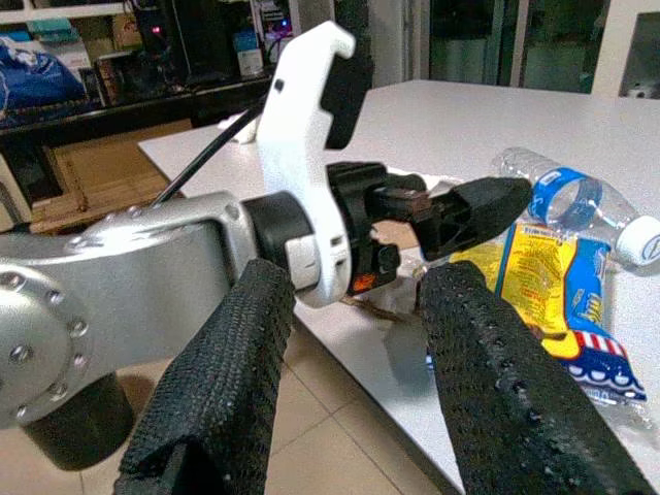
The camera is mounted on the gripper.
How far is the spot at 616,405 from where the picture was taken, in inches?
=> 7.5 inches
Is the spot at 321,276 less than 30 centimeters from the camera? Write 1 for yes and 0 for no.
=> 1
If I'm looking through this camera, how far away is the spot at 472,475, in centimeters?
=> 7.1 centimeters
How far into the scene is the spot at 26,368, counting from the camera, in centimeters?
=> 12.5 centimeters
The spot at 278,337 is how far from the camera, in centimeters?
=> 8.2 centimeters
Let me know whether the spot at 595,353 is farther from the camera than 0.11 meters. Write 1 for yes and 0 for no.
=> 1
